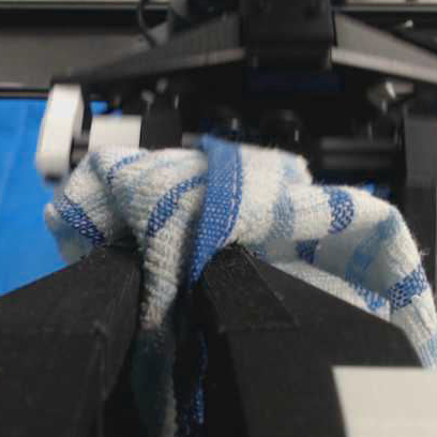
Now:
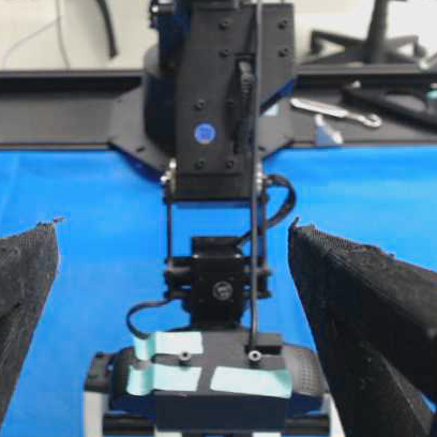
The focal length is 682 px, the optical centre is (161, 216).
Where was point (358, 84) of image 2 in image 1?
[410, 23]
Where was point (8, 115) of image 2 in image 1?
[15, 53]
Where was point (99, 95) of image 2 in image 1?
[117, 32]
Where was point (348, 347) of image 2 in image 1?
on the gripper
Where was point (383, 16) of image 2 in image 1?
out of view
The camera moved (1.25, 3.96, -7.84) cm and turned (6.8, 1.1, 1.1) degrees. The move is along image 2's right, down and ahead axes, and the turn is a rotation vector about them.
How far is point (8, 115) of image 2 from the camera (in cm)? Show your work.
Same point in image 1: (15, 53)
Lens distortion: small
Without the rotation = (15, 53) rotated by (-6.8, -1.1, -1.1) degrees = (2, 139)
Disparity in y = 139 - 115 = 24 px
Pixels from centre = 139 - 216 = -77 px
Depth = (focal length × move down - pixels from centre × move ahead) / disparity = (682 × 3.96 - (-77) × (-7.84)) / 24 = (2700.72 - 603.68) / 24 = 2097.04 / 24 = 87.4 cm
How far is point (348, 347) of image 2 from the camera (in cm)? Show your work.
Same point in image 1: it moves with the camera, so can't triangulate
Depth by eye ≈ 13.2 cm
